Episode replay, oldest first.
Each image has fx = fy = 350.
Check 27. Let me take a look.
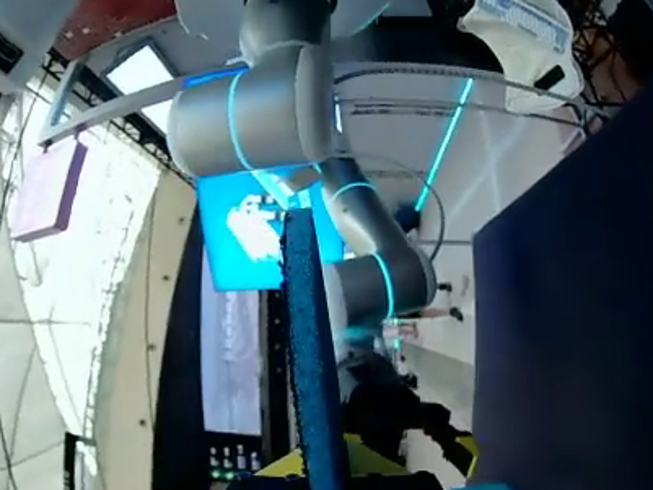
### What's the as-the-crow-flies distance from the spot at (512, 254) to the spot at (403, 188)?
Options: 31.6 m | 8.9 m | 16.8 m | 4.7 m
4.7 m

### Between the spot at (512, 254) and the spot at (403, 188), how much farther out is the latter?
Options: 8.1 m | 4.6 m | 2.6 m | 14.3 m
4.6 m

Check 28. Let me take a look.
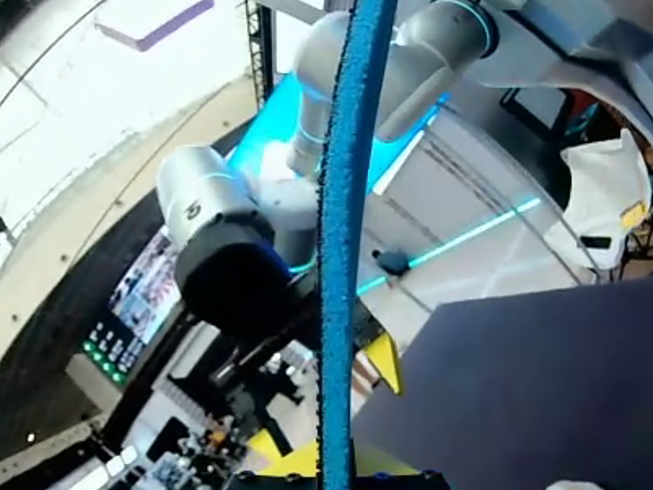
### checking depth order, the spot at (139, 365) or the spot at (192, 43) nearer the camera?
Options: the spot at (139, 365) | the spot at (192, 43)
the spot at (192, 43)

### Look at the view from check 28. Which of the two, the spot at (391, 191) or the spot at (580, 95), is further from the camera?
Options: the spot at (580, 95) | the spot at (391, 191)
the spot at (391, 191)

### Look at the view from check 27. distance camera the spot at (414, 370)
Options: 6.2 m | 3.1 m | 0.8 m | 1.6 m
6.2 m

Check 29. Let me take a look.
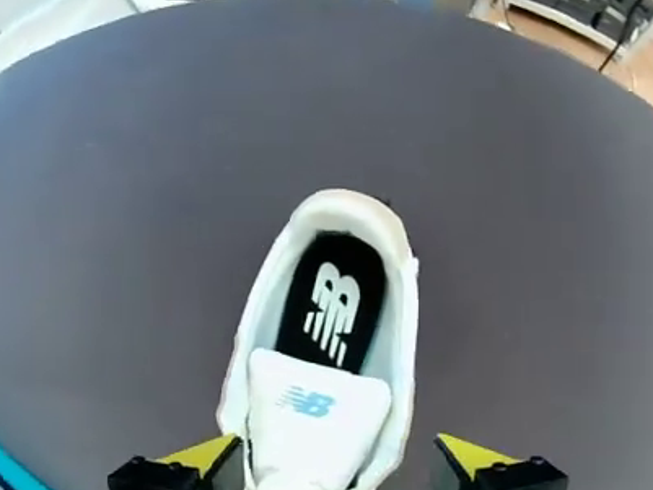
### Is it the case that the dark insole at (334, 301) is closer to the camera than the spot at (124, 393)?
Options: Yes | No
Yes

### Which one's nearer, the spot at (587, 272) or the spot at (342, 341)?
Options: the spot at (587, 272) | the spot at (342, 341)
the spot at (342, 341)

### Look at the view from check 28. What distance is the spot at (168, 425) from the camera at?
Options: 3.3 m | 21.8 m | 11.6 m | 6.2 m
6.2 m

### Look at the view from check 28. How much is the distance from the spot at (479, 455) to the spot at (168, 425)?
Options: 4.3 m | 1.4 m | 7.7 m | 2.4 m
7.7 m

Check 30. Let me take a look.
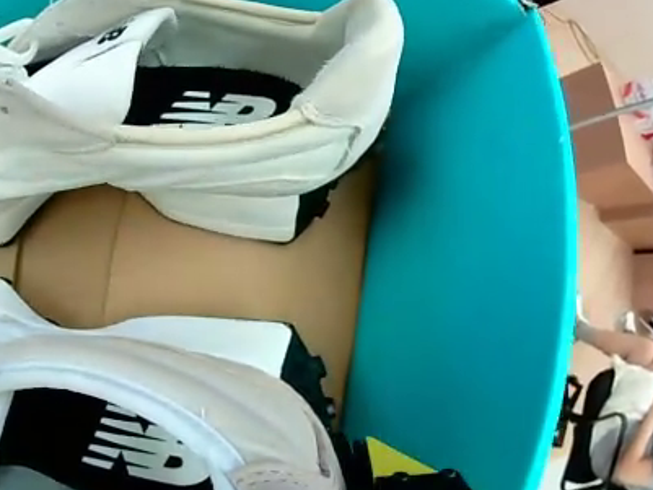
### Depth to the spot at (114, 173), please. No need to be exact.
0.1 m

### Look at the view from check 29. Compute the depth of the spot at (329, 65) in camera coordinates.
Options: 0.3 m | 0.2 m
0.3 m

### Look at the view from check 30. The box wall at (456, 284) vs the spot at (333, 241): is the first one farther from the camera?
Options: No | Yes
No

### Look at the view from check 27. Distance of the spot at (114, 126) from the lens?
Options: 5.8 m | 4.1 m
4.1 m

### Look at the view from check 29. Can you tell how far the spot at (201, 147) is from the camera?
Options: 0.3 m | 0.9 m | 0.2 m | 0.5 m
0.3 m

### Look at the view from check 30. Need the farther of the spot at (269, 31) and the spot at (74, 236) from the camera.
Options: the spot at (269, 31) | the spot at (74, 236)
the spot at (74, 236)

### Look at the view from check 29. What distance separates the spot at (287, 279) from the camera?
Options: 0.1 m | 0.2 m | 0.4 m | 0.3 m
0.2 m

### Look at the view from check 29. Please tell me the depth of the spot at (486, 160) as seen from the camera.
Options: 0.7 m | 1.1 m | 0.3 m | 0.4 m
0.3 m

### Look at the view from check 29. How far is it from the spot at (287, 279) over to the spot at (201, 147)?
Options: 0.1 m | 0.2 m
0.2 m

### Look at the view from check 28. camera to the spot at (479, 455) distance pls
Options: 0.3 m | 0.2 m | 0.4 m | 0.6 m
0.4 m

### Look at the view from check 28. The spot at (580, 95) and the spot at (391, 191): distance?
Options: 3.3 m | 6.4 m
3.3 m

